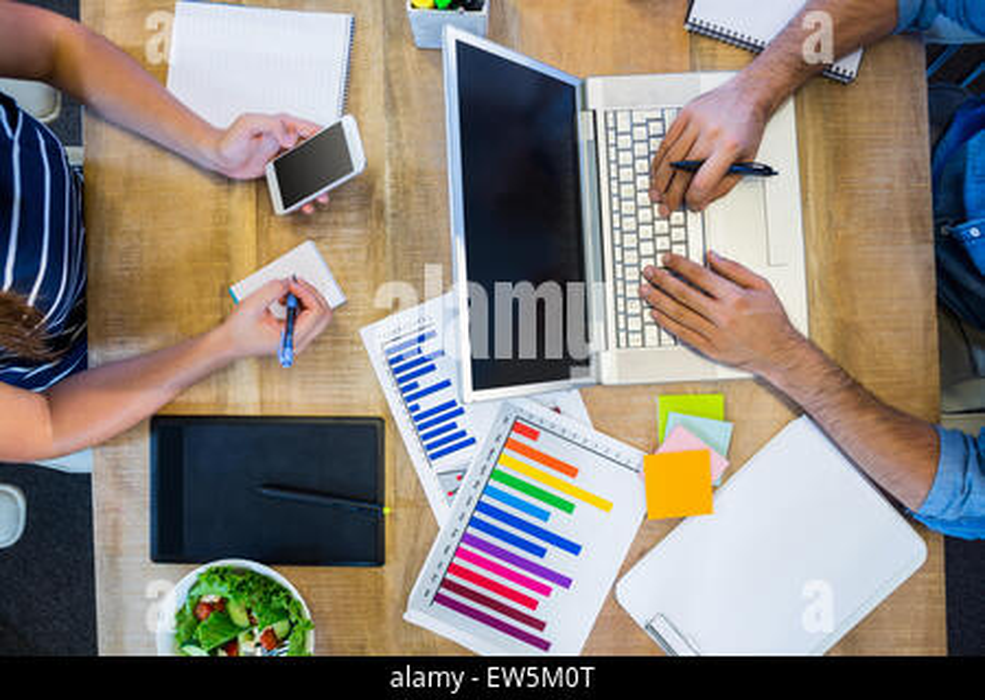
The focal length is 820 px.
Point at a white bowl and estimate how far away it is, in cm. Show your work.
Position in the image: (191, 580)
Edge pixels: (158, 613), (294, 587)
Span in the image = √((294 - 158)² + (613 - 587)²) = 138 px
True span ≈ 15.7 cm
Distance from the camera = focal length × true span / span in the image = 820 × 15.7 / 138 = 93.3 cm
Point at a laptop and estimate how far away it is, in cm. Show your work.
Position in the image: (587, 224)
Edge pixels: (447, 132), (806, 329)
Span in the image = √((806 - 447)² + (329 - 132)²) = 409 px
True span ≈ 45.8 cm
Distance from the camera = focal length × true span / span in the image = 820 × 45.8 / 409 = 91.8 cm
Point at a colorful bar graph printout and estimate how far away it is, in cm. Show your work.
Position in the image: (522, 539)
Edge pixels: (487, 639), (561, 432)
Span in the image = √((561 - 487)² + (639 - 432)²) = 220 px
True span ≈ 26.9 cm
Distance from the camera = focal length × true span / span in the image = 820 × 26.9 / 220 = 100.3 cm
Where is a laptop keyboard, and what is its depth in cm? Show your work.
Position in the image: (642, 222)
Edge pixels: (638, 110), (646, 346)
Span in the image = √((646 - 638)² + (346 - 110)²) = 236 px
True span ≈ 28.3 cm
Distance from the camera = focal length × true span / span in the image = 820 × 28.3 / 236 = 98.3 cm
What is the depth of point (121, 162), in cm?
102.0
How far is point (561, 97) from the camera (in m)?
0.940
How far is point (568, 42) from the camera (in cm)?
101.7
